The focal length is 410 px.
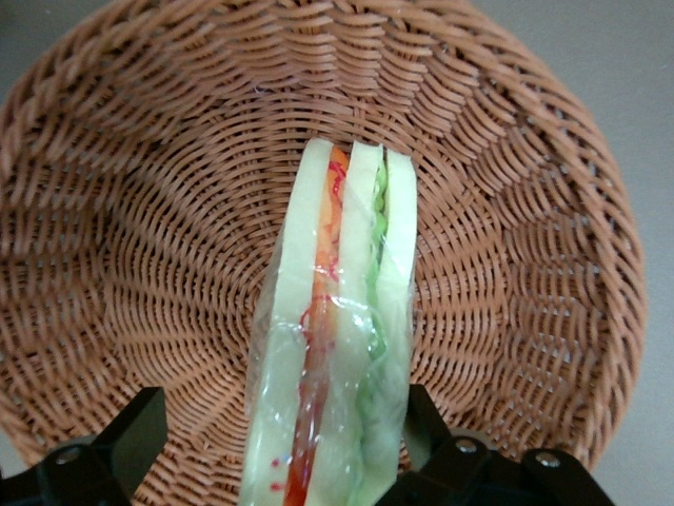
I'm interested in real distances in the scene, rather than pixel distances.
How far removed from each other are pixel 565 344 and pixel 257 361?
0.441ft

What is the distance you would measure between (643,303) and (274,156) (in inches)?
6.63

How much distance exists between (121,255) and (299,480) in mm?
151

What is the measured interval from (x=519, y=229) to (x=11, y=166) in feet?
0.719

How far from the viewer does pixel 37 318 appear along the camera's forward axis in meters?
0.199

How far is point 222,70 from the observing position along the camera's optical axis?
0.574 feet

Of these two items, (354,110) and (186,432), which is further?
(186,432)

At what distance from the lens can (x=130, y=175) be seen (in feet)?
0.675

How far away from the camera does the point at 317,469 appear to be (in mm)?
126

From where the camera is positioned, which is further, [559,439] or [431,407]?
[559,439]

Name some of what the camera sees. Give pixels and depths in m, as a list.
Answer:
- wrapped sandwich (337,336): 0.131 m

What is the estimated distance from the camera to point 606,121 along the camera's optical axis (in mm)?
199

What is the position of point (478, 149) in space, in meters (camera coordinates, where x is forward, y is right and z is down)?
(0.178, 0.060, -0.048)

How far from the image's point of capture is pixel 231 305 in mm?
214

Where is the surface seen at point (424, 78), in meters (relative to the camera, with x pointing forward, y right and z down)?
(0.163, 0.034, -0.072)

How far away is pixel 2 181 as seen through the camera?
166 mm

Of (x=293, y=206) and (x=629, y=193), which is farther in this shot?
(x=629, y=193)

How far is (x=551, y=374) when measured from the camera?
0.614 ft
